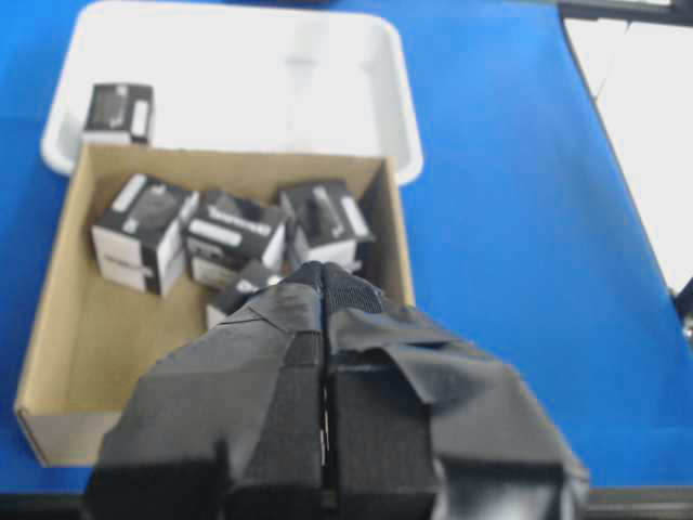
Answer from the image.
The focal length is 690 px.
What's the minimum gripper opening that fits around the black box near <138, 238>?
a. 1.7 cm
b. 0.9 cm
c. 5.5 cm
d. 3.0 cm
c
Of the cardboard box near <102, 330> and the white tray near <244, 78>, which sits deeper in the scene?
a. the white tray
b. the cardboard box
a
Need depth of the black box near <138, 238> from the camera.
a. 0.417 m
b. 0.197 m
a
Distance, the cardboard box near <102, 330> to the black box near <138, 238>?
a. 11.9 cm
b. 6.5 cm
b
